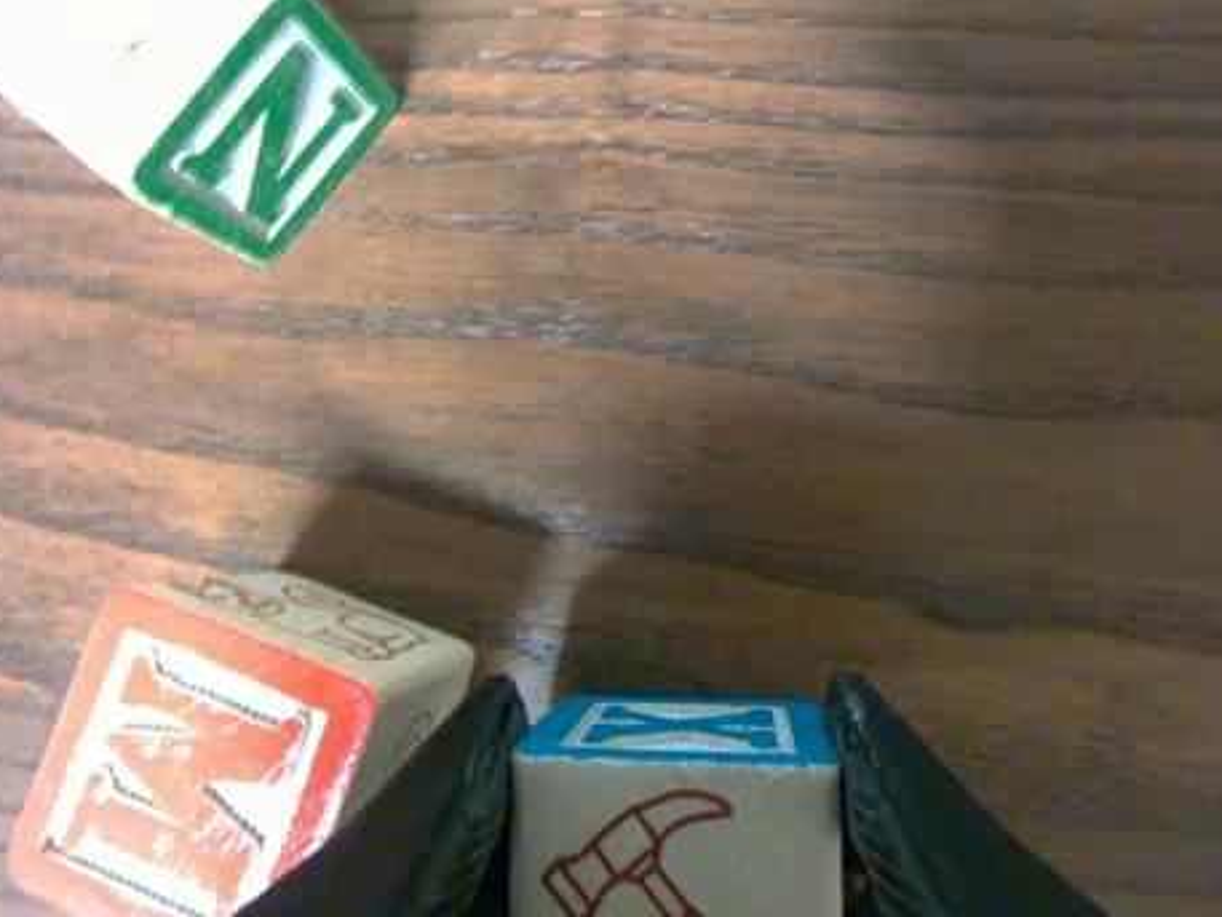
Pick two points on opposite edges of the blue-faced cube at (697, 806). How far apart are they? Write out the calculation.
Physical size ≈ 2.9 cm
Edge pixels: (514, 806), (838, 806)
Apparent size = 838 - 514 = 324 px
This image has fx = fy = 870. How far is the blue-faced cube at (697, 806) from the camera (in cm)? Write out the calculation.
Distance = focal length × physical size / apparent size = 870 × 2.9 / 324 = 7.8 cm
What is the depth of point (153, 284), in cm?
12.1
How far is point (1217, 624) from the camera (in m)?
0.102
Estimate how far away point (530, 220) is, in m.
0.116
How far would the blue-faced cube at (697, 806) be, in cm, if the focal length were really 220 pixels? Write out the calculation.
Distance = focal length × physical size / apparent size = 220 × 2.9 / 324 = 2.0 cm
